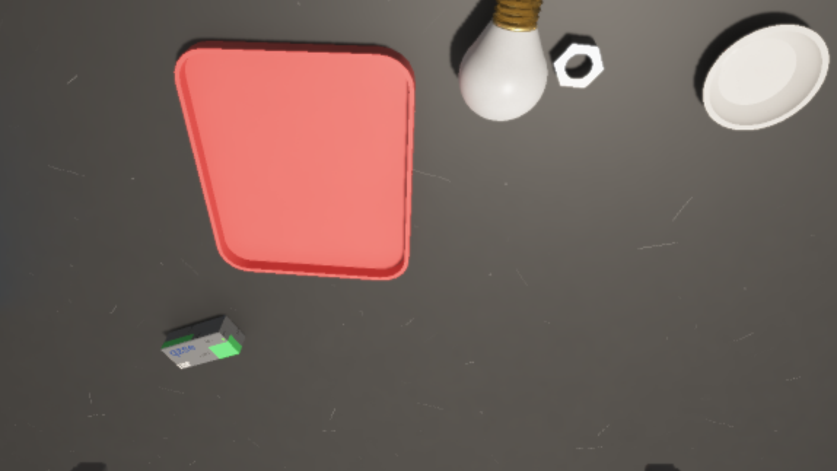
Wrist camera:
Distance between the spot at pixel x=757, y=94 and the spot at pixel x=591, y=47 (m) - 0.114 m
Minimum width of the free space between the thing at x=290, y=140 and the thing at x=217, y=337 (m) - 0.081 m
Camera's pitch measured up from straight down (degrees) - 39 deg
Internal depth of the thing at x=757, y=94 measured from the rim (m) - 0.011 m
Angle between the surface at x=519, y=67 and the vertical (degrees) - 56 deg
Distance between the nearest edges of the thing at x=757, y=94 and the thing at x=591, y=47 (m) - 0.061 m
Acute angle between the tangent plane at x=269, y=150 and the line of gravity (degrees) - 90 deg
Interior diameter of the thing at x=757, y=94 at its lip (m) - 0.059 m
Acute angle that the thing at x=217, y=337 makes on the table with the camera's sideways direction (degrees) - 25 deg
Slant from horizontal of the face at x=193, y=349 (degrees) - 2 deg
